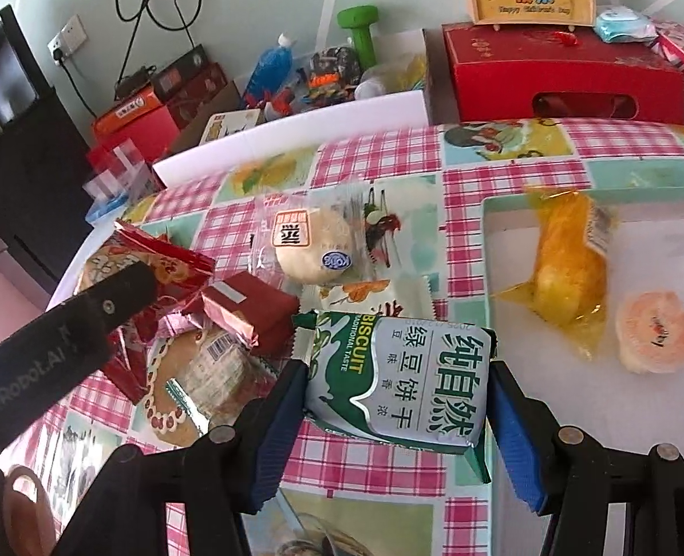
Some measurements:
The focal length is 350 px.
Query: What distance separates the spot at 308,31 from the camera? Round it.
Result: I'd estimate 0.55 m.
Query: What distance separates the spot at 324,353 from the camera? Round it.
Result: I'd estimate 0.12 m.
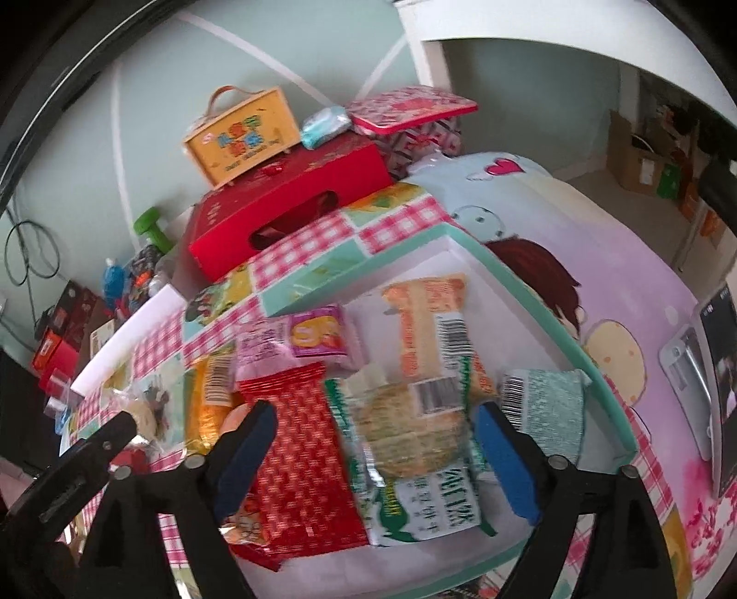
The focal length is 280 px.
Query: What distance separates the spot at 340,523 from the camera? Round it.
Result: I'd estimate 0.13 m.
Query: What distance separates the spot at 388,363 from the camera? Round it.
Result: I'd estimate 0.21 m.
